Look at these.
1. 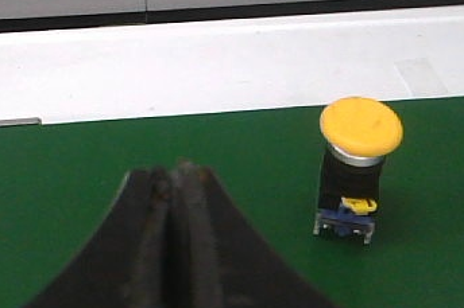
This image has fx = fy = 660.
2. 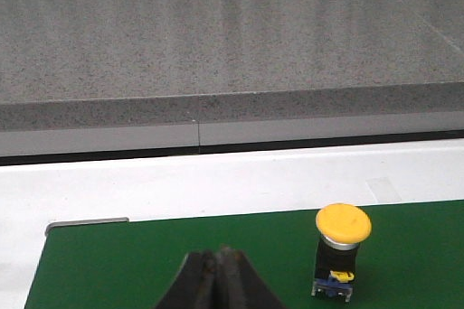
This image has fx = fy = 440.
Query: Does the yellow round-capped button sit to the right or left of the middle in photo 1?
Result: right
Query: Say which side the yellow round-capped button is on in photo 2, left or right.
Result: right
